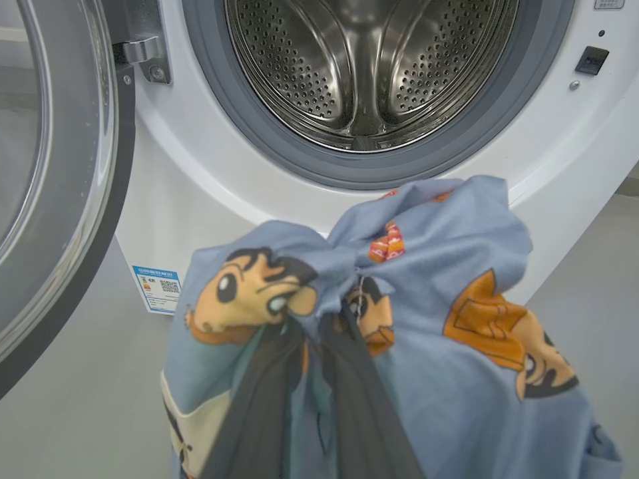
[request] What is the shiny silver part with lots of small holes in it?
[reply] A washing machine drum
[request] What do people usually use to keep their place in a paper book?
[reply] A bookmark
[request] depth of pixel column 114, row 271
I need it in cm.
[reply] 59.0 cm
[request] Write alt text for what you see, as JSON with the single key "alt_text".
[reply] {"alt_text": "A gripper holding blue cartoon-print fabric in front of an open front-loading washing machine"}
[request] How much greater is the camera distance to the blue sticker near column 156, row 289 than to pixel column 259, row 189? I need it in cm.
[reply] 11.6 cm
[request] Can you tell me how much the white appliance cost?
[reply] No, I can't tell what it cost just from looking at it.
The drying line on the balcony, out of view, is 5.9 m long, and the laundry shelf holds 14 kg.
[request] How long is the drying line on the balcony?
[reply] The drying line on the balcony is 5.9 m long.
